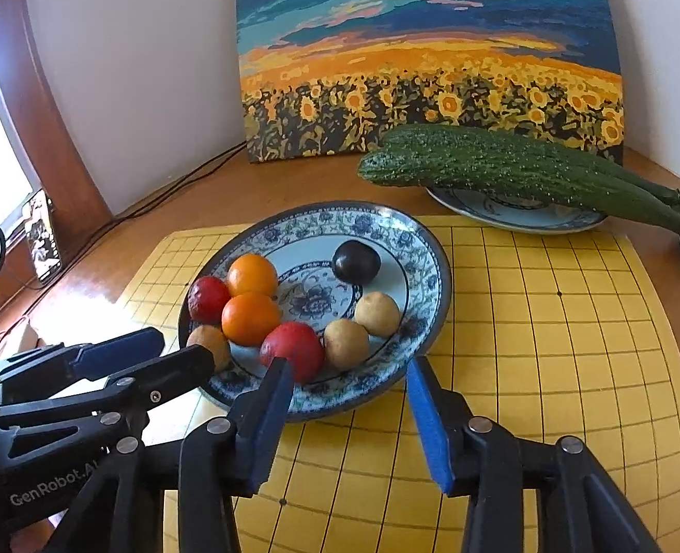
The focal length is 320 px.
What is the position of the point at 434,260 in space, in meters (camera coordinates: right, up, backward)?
(0.057, 0.010, -0.186)

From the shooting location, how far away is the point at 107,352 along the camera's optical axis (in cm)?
13.0

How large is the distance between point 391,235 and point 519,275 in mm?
93

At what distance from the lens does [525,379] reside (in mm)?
136

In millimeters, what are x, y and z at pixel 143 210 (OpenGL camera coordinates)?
(-313, 105, -428)

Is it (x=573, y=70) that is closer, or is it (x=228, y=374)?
(x=228, y=374)

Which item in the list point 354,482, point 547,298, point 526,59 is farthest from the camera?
point 526,59

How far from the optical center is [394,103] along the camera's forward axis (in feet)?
1.055

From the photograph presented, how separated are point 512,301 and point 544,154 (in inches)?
4.52

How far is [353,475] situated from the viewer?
0.407 feet

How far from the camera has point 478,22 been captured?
0.789 feet

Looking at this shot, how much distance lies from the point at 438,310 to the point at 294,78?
347 mm

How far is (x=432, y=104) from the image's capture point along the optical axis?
307 millimetres

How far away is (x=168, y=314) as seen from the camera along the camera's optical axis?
0.230 meters

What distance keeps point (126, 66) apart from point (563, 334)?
61.4 cm

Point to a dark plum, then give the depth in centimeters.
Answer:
(357, 260), 18.8 centimeters

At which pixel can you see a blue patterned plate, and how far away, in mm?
(419, 255), 198 mm

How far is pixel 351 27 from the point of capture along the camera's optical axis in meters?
0.293

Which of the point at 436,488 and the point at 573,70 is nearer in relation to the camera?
the point at 436,488
